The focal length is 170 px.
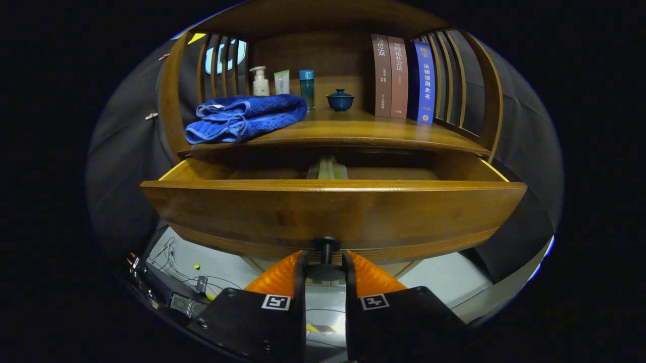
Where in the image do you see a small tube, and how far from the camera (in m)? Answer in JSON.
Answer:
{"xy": [281, 81], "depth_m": 0.331}

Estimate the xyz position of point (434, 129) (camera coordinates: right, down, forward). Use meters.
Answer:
(0.205, -0.129, 0.246)

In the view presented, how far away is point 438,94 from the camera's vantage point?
26.4 cm

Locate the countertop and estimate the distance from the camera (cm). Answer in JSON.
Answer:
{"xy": [353, 132], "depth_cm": 20.1}

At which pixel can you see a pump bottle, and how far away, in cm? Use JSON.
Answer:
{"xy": [260, 81], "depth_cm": 32.3}

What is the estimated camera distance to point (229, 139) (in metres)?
0.18

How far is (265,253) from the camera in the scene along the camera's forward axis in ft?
0.47

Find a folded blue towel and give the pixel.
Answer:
[247,118]

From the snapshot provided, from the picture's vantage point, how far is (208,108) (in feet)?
0.65

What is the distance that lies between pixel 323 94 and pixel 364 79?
5.51 inches

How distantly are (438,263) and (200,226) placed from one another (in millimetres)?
1019

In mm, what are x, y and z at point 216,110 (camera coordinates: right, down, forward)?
(-189, -155, 205)

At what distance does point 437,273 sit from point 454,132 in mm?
826

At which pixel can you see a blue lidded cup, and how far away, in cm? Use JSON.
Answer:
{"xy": [340, 100], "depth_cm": 33.9}

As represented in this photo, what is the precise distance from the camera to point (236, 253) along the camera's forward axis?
146 mm

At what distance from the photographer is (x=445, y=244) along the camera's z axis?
0.432 feet

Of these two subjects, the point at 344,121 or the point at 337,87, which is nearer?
the point at 344,121

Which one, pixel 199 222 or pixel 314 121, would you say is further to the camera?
pixel 314 121

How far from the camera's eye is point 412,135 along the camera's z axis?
19.7 cm

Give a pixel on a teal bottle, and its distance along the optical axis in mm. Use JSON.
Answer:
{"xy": [307, 88], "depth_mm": 348}

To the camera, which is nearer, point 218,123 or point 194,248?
point 218,123

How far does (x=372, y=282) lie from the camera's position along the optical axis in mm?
83

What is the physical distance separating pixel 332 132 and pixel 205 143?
199 millimetres
